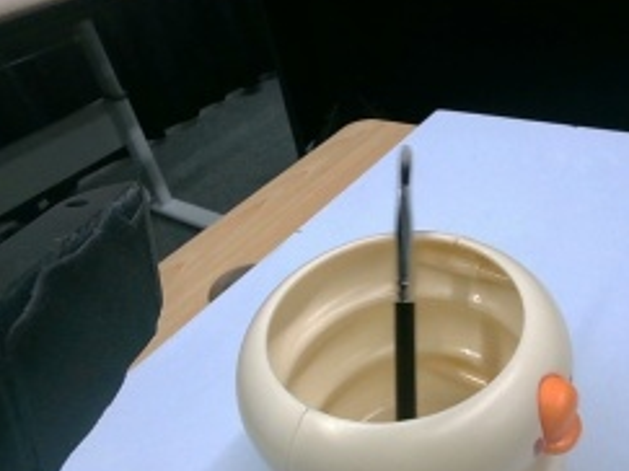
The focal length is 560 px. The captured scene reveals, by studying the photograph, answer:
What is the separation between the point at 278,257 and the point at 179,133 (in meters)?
2.117

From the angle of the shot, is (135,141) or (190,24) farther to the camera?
(190,24)

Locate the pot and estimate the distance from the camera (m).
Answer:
[402, 436], 0.140 m

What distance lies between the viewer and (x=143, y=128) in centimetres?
228.9

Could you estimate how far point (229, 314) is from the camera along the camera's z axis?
35.0 cm

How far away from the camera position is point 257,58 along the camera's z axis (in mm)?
2597

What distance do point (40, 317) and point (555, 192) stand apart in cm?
36.3

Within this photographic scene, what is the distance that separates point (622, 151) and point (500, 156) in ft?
0.293

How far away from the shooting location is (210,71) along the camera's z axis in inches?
96.06

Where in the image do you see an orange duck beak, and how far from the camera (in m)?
(557, 415), 0.141 m

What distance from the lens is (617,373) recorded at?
24.7 centimetres

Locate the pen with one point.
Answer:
(405, 309)

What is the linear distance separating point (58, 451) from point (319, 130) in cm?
149.7

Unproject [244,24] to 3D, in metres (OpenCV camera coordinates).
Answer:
(-0.297, -0.922, 2.494)

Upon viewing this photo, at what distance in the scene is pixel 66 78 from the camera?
5.512 feet

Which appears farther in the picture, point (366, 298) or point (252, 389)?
point (366, 298)

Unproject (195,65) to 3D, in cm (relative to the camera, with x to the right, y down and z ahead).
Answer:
(-48.2, -69.9, 237.9)

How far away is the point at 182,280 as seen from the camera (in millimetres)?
423

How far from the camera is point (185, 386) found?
1.019ft

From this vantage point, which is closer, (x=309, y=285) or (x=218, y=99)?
(x=309, y=285)
